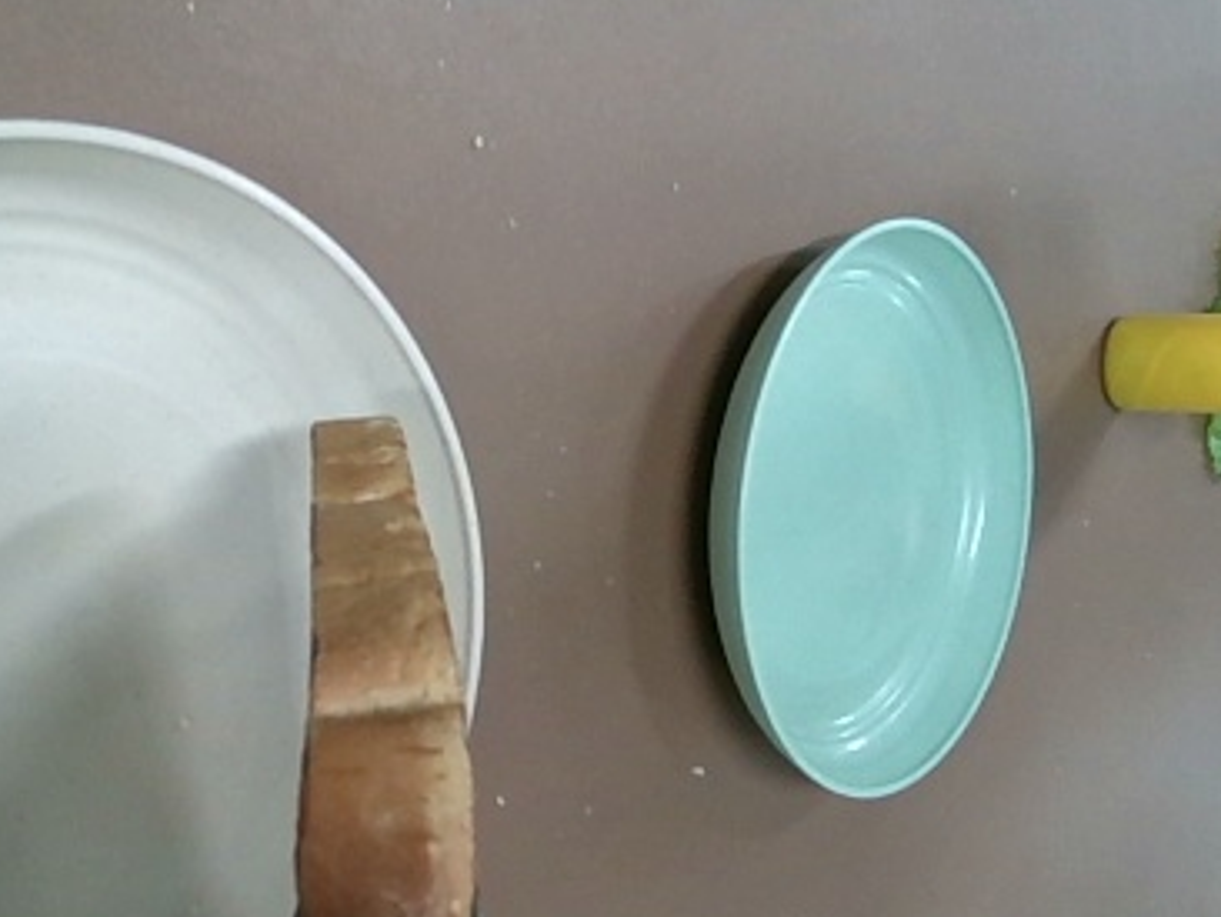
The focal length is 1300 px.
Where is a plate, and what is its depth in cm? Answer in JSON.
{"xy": [872, 478], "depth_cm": 47.4}
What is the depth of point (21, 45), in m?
0.252
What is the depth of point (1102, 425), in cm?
63.8
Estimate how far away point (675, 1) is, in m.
0.390
